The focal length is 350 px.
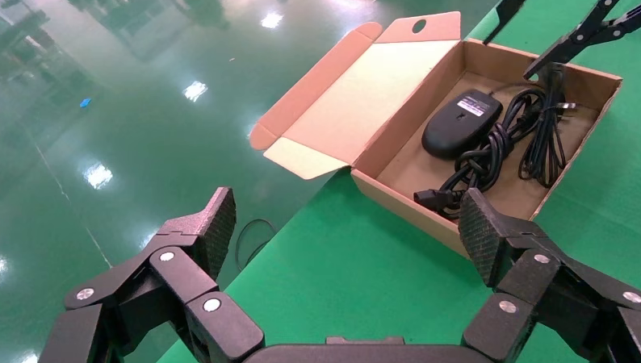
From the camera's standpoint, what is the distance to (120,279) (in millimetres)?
103

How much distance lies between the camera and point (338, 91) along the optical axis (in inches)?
20.09

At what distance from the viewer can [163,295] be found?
0.349 feet

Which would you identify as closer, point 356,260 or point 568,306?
point 568,306

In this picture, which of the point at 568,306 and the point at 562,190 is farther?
the point at 562,190

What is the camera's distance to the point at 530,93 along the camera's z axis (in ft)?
1.260

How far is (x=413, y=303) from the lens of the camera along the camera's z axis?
34.8 cm

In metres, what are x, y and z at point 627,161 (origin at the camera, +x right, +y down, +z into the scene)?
(0.315, -0.020, 0.352)

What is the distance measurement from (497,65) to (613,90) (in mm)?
122

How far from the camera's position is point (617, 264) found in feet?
1.024

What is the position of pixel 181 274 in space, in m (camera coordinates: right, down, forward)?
(-0.040, 0.027, 0.102)

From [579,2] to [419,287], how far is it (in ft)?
1.482

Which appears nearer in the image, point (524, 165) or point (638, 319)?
point (638, 319)

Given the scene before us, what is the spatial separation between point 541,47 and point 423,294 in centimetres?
36.2

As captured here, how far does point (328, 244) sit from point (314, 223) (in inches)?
1.33

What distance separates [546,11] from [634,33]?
0.352 ft

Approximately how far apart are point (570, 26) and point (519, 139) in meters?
0.204

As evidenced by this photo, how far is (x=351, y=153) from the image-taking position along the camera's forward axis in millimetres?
419

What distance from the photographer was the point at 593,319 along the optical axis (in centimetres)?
9.6

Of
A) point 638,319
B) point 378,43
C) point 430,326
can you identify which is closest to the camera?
point 638,319

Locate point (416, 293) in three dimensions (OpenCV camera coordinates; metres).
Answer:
(0.096, 0.113, 0.352)

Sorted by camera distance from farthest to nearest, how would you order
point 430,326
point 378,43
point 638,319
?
point 378,43 → point 430,326 → point 638,319

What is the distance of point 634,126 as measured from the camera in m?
0.367
